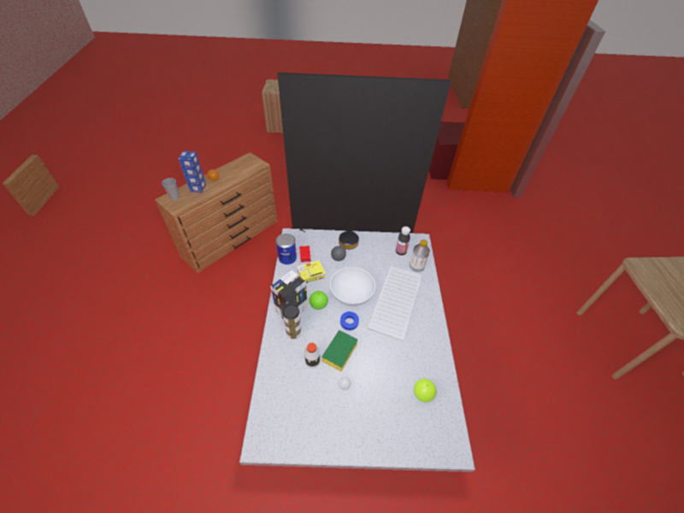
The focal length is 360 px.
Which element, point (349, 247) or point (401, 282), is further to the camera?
point (349, 247)

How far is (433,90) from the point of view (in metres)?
1.40

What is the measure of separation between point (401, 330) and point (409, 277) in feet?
0.79

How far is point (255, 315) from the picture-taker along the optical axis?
2.03 meters

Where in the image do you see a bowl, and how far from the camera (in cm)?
[352, 285], 138.2 cm

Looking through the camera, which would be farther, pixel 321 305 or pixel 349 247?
pixel 349 247

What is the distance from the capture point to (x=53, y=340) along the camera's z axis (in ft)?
6.21

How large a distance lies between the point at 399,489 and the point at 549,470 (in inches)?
25.92

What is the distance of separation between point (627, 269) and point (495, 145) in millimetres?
1188

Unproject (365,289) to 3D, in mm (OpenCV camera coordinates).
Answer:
(88, 123, 1363)

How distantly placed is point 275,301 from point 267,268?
1.06m

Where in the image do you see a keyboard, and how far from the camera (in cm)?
[395,303], 132.3 cm

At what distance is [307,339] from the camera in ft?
4.04

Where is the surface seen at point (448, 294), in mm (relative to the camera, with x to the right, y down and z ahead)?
(635, 227, 2172)

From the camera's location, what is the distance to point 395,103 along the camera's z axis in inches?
56.89

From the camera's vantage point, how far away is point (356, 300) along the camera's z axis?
4.393 ft

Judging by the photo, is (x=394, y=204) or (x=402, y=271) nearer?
(x=402, y=271)

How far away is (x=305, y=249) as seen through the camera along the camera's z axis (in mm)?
1467

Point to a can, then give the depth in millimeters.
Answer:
(286, 249), 1373 millimeters

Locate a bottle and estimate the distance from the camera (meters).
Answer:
(312, 356), 1.108 meters

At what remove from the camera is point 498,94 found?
2276 millimetres
